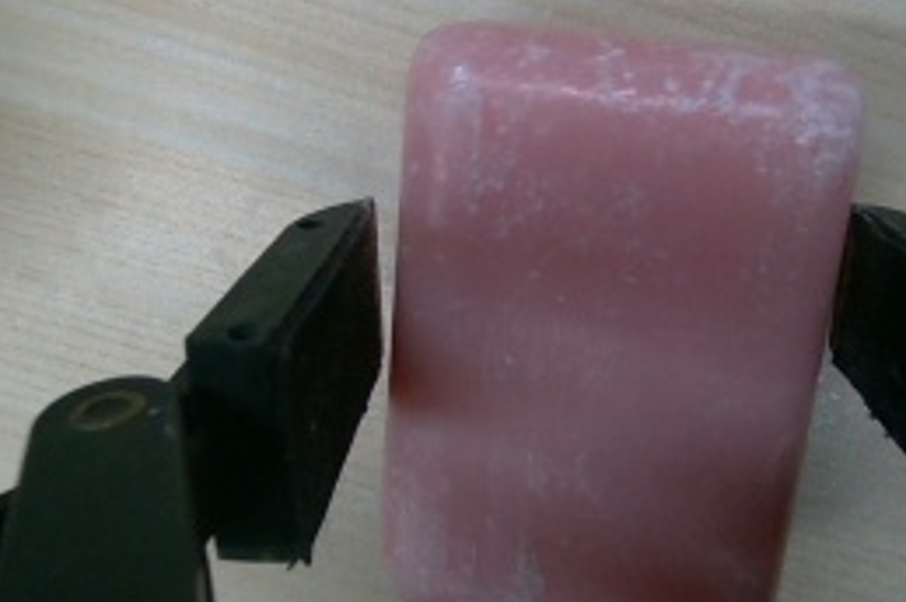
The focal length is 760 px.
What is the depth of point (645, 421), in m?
0.078
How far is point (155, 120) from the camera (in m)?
0.122
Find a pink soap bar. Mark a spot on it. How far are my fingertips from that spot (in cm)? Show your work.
Where the fingertips would meet: at (601, 250), depth ≈ 11.2 cm
Pink soap bar: at (631, 166), depth ≈ 7.4 cm
Ahead = object depth − fingertip depth = 7.4 − 11.2 = -3.8 cm
Right of the fingertips ≈ 0.0 cm
Down from the fingertips ≈ -1.0 cm
Straight-line distance = √(ahead² + right² + down²) = √((-3.8)² + 0.0² + (-1.0)²) = 3.9 cm
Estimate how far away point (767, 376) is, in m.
0.076
